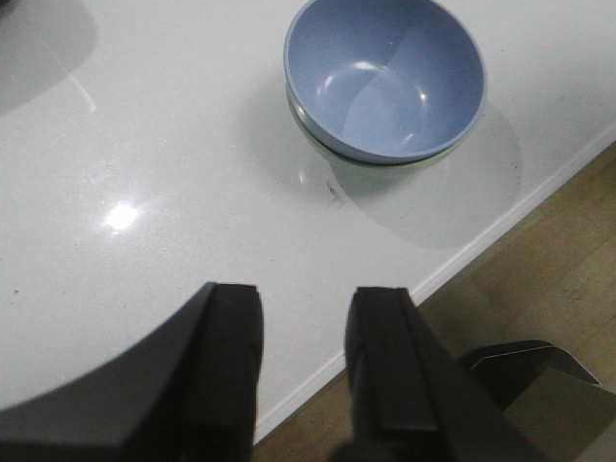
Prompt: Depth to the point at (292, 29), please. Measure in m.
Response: I'd say 0.298 meters.

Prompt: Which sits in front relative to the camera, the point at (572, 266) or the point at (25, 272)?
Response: Going with the point at (25, 272).

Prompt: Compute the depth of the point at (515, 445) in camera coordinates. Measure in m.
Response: That's 0.070 meters.

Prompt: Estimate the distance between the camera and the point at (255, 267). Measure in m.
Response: About 0.340 meters.

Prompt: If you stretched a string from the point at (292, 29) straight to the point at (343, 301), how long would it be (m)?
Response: About 0.181 meters.

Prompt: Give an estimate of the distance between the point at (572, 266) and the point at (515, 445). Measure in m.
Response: They're about 1.114 meters apart.

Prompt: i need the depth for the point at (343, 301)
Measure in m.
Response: Estimated at 0.329 meters.

